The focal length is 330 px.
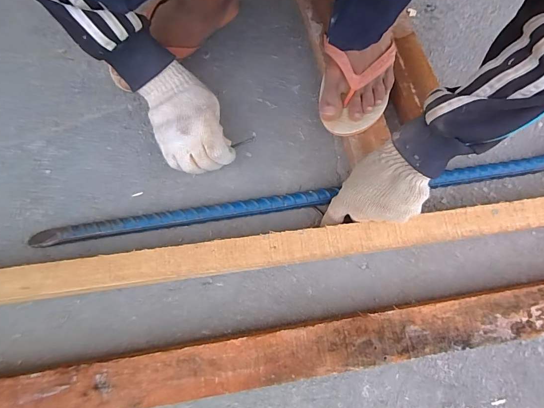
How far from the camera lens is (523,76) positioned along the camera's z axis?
0.27 meters

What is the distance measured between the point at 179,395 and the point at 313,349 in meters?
0.15

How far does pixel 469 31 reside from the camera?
52.4 cm

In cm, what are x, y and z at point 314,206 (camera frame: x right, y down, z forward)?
(5.8, 0.4, 45.5)

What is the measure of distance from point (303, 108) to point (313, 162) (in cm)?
8.6

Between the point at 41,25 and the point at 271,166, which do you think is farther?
the point at 41,25

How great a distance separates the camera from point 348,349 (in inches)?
14.24

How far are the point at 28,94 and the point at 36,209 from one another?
180 millimetres

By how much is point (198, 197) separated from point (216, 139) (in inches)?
3.74

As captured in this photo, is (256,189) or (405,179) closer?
(405,179)

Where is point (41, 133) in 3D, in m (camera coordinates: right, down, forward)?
(-0.326, -0.100, 0.478)

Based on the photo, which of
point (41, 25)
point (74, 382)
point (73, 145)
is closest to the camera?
point (74, 382)

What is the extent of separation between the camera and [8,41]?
1.736ft

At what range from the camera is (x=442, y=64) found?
0.51 m

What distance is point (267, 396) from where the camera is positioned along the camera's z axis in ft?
1.28

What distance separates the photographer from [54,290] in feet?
1.21

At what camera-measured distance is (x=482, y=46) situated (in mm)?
517

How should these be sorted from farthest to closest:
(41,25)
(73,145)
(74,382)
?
(41,25), (73,145), (74,382)

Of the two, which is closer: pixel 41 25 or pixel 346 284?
pixel 346 284

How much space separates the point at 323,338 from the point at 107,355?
0.838 ft

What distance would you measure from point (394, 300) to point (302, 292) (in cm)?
11.7

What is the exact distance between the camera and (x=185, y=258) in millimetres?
378

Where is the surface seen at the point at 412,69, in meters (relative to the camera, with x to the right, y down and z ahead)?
(0.198, -0.190, 0.467)
